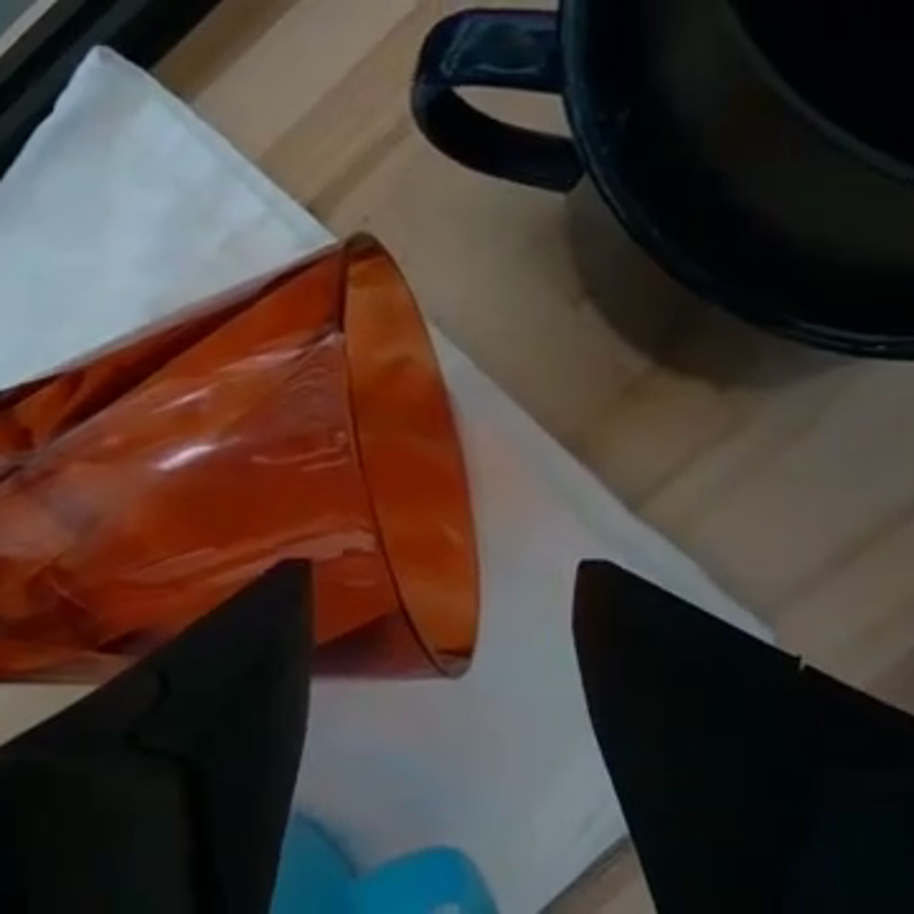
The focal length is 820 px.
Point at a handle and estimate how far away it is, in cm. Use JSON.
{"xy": [425, 879], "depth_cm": 18.0}
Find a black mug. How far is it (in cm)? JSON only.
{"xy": [889, 262], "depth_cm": 10.1}
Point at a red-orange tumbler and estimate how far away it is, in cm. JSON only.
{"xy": [82, 506], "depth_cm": 14.9}
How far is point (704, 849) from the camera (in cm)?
7.4
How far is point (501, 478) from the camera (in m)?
0.21
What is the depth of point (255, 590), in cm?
9.2
